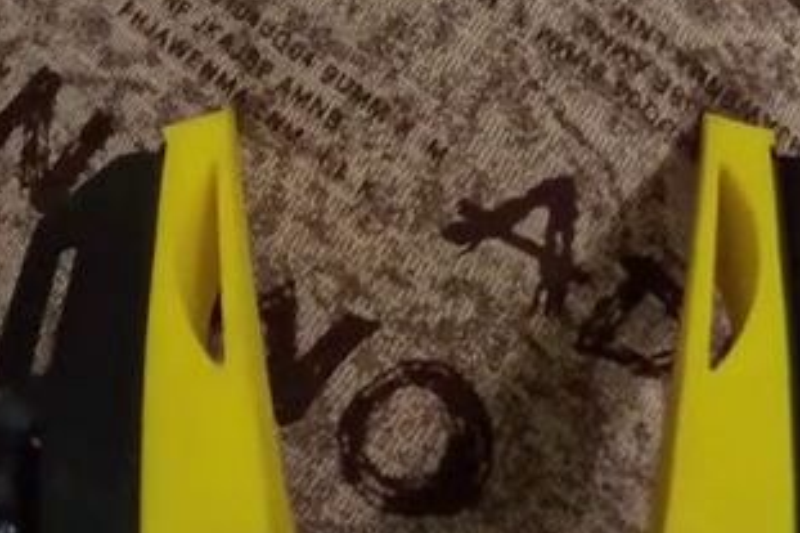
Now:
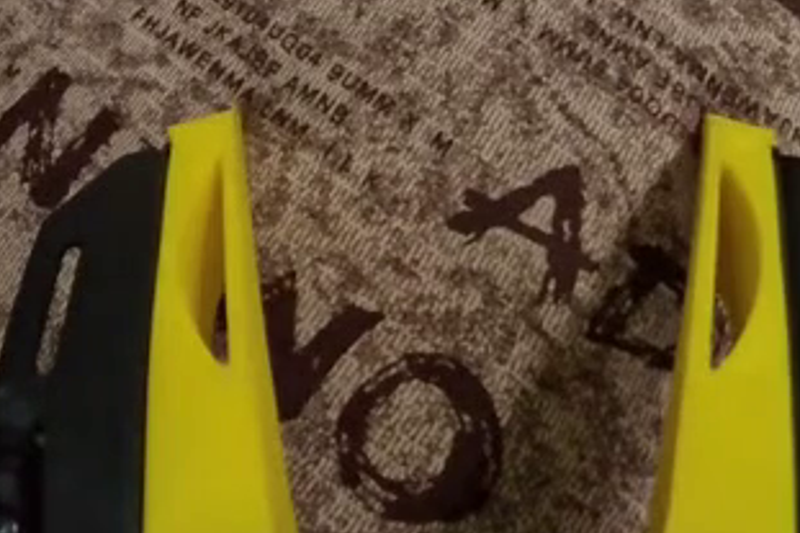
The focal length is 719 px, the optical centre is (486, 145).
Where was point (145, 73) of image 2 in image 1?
[136, 73]
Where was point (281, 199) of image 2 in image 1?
[278, 207]
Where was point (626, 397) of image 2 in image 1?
[610, 405]
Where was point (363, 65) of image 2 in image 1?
[357, 67]
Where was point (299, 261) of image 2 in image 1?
[298, 270]
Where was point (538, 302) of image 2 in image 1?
[530, 313]
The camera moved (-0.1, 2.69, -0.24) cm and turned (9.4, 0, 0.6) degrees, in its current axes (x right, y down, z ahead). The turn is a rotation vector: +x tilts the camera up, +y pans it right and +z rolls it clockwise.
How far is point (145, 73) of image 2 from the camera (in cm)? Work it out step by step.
Same point in image 1: (136, 73)
Lens distortion: too large to triangulate
Depth by eye: about 15.9 cm
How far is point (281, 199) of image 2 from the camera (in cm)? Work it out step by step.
Same point in image 1: (278, 207)
Lens distortion: small
With the camera's turn undone = (278, 207) rotated by (-9.4, 0, -0.6) degrees = (273, 331)
Shift in y = 331 - 199 = 132 px
Pixels from centre = 331 - 145 = 186 px
Depth = (focal length * move down - pixels from centre * move ahead) / shift = (719 * 2.69 - 186 * (-0.24)) / 132 = (1934.11 - (-44.64)) / 132 = 1978.75 / 132 = 15.0 cm
